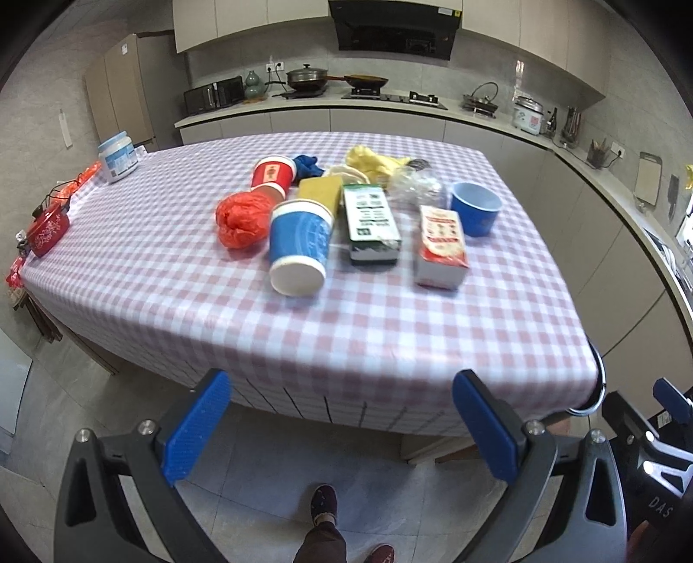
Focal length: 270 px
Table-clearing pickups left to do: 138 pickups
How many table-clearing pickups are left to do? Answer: 138 pickups
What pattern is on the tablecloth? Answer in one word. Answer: Checkered
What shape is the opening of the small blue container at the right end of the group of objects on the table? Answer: Its opening is round.
What's the distance from my viewpoint to the red carton at [441, 244]? Answer: 0.26 metres.
Is the separation between the blue cup at [299, 247] and the camera under 0.13 metres? Answer: No.
Check whether the distance from the camera to the green carton at [370, 216] is below 0.2 metres. Answer: No.
Depth-wise, which is further back, the red cup at [272, 173] or the counter at [390, 328]? Answer: The red cup.
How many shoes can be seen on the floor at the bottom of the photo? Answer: Two shoes
